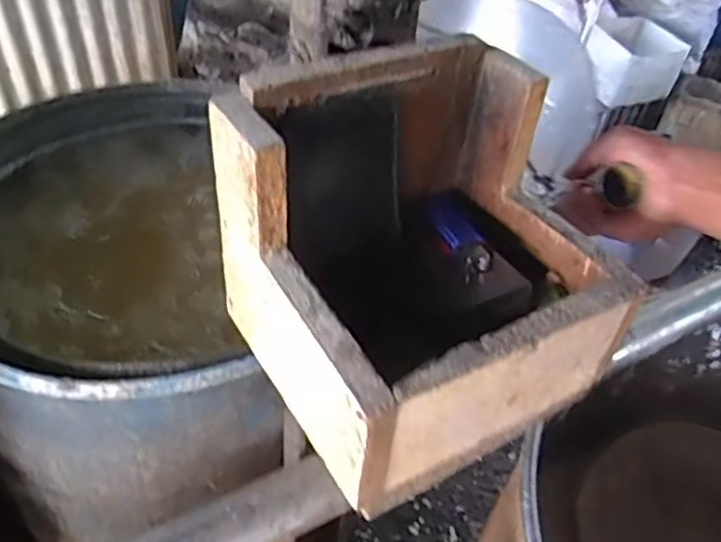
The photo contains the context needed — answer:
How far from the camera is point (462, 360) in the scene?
34.5 cm

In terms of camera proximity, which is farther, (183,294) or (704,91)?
(704,91)

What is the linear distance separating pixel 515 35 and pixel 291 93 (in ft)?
1.490

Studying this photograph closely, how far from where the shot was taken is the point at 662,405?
3.895 ft

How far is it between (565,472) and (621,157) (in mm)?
751

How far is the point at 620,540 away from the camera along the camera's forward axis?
1084 millimetres

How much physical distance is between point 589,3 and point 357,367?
245.0cm

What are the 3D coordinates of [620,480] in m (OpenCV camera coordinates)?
(0.457, 0.367, 1.139)

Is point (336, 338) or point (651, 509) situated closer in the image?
point (336, 338)

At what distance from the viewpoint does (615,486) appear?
3.720ft

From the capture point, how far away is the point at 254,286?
41.0 centimetres

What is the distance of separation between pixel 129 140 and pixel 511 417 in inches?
29.45

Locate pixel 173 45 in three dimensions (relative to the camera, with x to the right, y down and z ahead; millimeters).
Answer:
(-660, -793, 2291)

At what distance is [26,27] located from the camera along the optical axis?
1941 mm

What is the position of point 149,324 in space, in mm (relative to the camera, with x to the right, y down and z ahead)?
(-238, 60, 730)

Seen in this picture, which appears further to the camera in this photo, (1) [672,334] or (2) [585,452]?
(2) [585,452]

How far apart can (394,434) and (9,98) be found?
6.878 ft

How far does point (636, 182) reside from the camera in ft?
1.761

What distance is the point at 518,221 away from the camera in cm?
46.7

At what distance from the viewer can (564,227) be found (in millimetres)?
448

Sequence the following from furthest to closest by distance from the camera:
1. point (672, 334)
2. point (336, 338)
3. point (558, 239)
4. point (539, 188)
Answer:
point (672, 334) → point (539, 188) → point (558, 239) → point (336, 338)

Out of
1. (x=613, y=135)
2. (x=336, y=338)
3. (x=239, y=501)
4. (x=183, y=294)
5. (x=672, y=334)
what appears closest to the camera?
(x=336, y=338)

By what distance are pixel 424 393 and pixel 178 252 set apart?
0.548 meters
